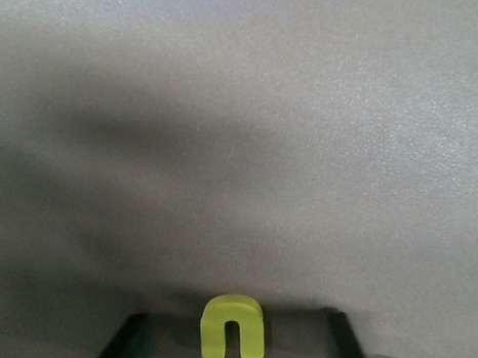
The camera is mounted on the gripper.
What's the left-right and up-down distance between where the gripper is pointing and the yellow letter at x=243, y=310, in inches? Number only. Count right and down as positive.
+0.1, -0.6
